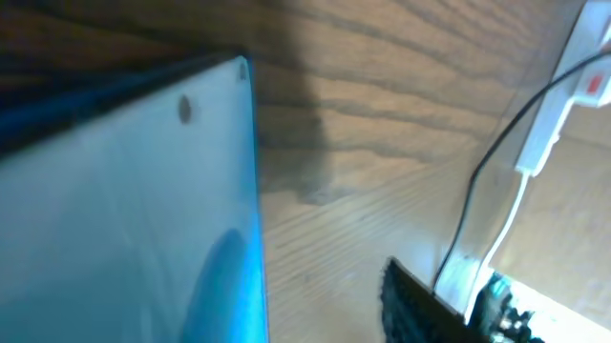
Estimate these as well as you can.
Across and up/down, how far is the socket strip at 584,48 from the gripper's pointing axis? To line the gripper up with the socket strip at 584,48 in its own frame, it should move 307 millimeters to the right and 45 millimeters up.
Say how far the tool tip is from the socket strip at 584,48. The straight-line distance between the gripper tips and the socket strip at 584,48 is 429 millimeters.
